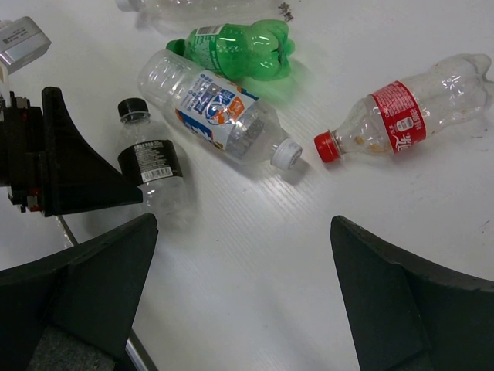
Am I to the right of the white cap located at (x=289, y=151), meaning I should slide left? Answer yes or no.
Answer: No
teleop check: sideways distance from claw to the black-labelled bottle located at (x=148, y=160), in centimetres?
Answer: Left: 10.3cm
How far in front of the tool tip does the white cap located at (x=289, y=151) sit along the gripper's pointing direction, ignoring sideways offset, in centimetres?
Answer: Approximately 12.5cm
